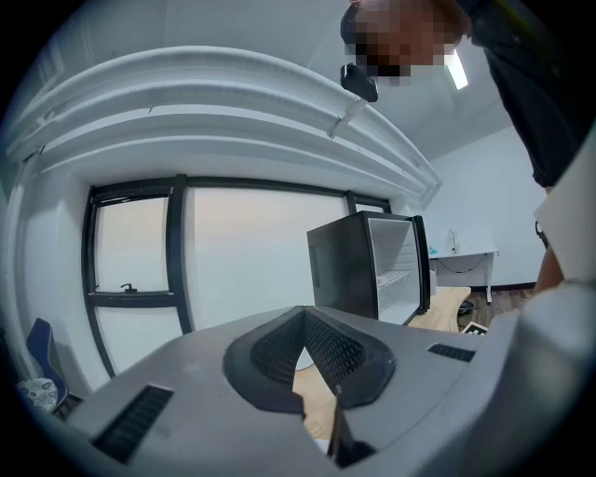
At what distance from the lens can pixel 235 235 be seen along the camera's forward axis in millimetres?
1011

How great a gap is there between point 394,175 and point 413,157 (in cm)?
33.0

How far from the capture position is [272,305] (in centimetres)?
104.1

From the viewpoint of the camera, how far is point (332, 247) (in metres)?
0.52

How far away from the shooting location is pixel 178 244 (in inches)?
29.84

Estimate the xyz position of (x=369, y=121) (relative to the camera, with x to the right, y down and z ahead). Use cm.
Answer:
(50.4, -85.3, 79.0)

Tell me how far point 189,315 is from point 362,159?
2029 millimetres

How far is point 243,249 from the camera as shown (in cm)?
102.2

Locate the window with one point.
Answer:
(232,270)

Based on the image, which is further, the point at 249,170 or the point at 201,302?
the point at 249,170

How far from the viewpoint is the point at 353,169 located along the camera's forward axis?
1.30m

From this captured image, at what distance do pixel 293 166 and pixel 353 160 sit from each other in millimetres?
709

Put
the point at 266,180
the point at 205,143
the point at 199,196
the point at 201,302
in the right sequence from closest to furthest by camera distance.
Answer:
the point at 205,143 < the point at 201,302 < the point at 199,196 < the point at 266,180

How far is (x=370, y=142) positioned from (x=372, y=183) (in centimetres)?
52.9

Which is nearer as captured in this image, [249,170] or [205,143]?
[205,143]

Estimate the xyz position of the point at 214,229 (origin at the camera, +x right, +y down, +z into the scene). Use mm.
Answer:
(-636, -64, 953)

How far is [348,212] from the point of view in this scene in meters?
1.56

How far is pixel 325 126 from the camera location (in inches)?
33.25
